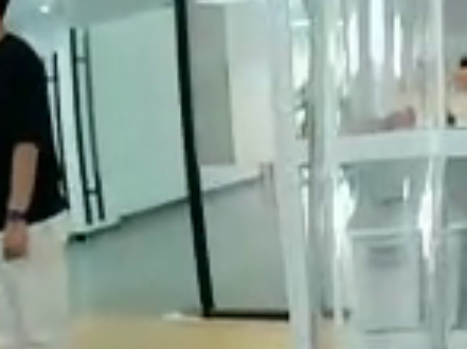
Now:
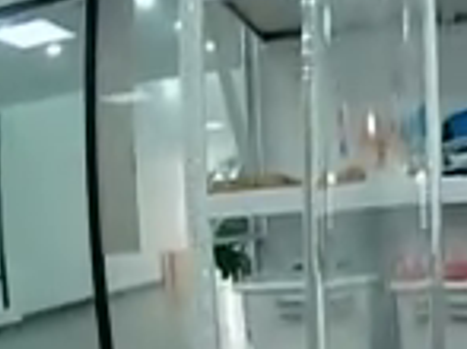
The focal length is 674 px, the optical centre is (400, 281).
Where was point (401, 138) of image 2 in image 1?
moved
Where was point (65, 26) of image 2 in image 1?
out of view
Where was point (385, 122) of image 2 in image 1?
moved
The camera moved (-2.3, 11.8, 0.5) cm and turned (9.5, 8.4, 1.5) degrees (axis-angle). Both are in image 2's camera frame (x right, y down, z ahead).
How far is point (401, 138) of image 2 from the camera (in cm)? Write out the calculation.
In image 1: it moved, so can't triangulate
Depth by eye ≈ 10.0 cm
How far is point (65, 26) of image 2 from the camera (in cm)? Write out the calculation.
In image 1: out of view, so can't triangulate
Depth by eye ≈ 326.7 cm
